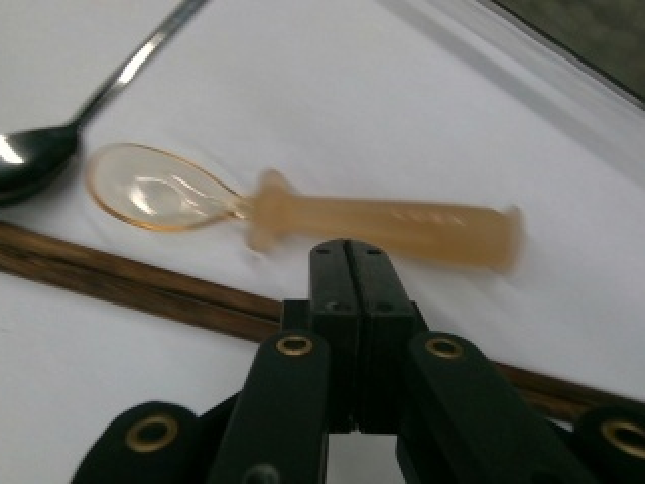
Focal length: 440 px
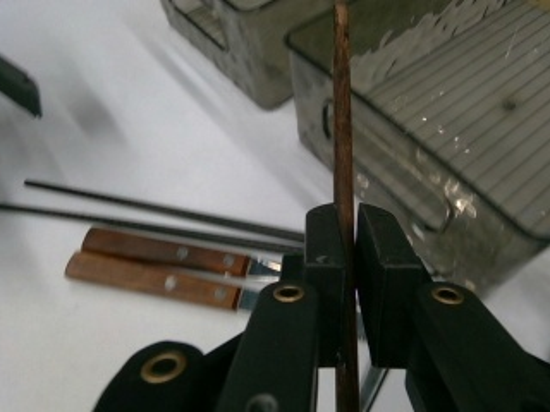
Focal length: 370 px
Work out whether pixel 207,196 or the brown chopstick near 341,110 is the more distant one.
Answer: pixel 207,196
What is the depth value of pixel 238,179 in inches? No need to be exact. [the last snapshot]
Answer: 10 inches
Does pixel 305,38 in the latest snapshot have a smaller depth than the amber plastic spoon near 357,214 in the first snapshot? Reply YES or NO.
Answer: NO
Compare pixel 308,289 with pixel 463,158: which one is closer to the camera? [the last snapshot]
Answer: pixel 308,289
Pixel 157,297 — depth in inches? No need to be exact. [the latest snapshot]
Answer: 8 inches
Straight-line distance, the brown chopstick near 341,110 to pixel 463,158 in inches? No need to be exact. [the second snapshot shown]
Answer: 6 inches
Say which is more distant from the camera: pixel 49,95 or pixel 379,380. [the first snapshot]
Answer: pixel 49,95
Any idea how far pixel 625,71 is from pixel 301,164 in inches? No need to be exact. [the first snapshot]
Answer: 5 inches
